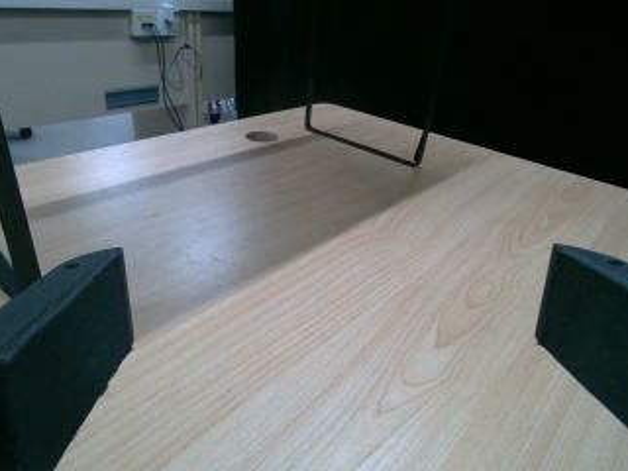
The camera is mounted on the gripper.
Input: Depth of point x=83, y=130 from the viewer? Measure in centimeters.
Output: 239.1 centimeters
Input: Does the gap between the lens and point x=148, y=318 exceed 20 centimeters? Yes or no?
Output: yes
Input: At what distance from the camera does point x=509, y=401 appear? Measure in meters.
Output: 0.288 meters
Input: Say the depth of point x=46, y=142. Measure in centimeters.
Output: 217.8 centimeters
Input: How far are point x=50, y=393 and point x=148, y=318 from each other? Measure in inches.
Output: 10.6 inches
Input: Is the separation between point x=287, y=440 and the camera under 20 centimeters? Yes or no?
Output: no
